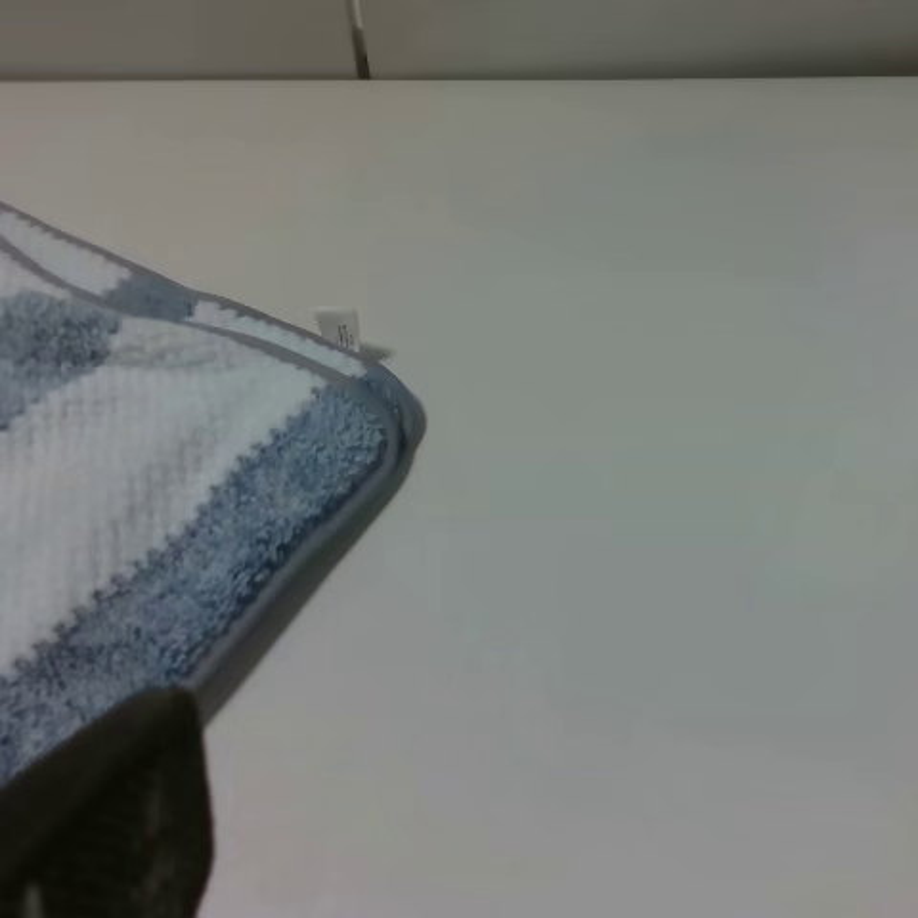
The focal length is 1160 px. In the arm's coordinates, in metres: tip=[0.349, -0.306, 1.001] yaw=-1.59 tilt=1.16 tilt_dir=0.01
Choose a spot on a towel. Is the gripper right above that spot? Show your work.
Towel: pixel (153, 479)
Going straight down, the gripper lands: below the image
Error right in the image ≈ -0.183 m
Error up in the image ≈ 0.249 m
Image right, in the arm's axes = (cos(yaw), sin(yaw)) = (cos(-1.59), sin(-1.59)) = (-0.019, -1.000)
Image up, in the arm's axes = (-sin(yaw), cos(yaw)) = (1.000, -0.019)
Move = error right × image right + error up × image up = -0.183 × (-0.019, -1.000) + 0.249 × (1.000, -0.019) = (0.252, 0.178) m
New position = tip + move = (0.349, -0.306) + (0.252, 0.178) = (0.601, -0.128) m
Distance to move = √(0.252² + 0.178²) = 0.309 m
Lined up (within 0.02 m)? 0.309 ≥ 0.02, so no
